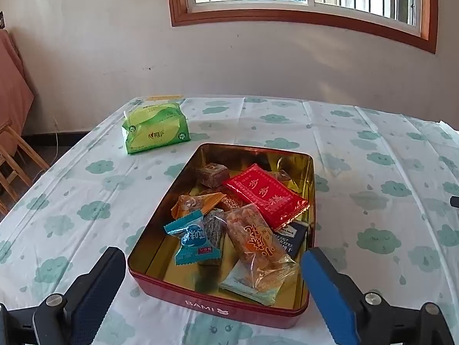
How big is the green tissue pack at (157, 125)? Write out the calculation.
Actual size ≈ 12.9 cm
Edges: (123, 133), (186, 119)
Size in pixels = √((186 − 123)² + (133 − 119)²) = 65 px
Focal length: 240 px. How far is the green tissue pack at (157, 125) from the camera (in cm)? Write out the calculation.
Distance from the camera = focal length × actual size ÷ size in pixels = 240 × 12.9 ÷ 65 = 47.6 cm
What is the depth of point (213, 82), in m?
1.301
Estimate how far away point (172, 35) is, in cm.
117.2
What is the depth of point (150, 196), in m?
0.366
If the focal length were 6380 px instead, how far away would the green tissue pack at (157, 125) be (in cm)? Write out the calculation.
Distance from the camera = focal length × actual size ÷ size in pixels = 6380 × 12.9 ÷ 65 = 1266.2 cm
